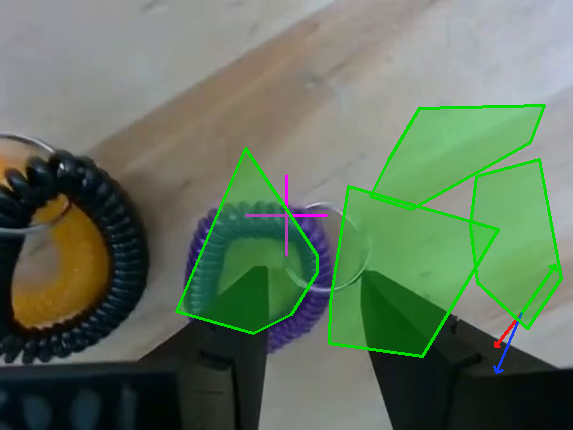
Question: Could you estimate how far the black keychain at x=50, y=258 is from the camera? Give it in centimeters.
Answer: 10.0 cm

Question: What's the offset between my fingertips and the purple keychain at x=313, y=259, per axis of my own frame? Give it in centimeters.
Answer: 0.3 cm left; 1.0 cm up; 0.4 cm back

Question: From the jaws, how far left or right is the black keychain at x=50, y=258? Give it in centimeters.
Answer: 7.1 cm left

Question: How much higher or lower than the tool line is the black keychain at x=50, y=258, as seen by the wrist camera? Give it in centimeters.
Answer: 1.1 cm up

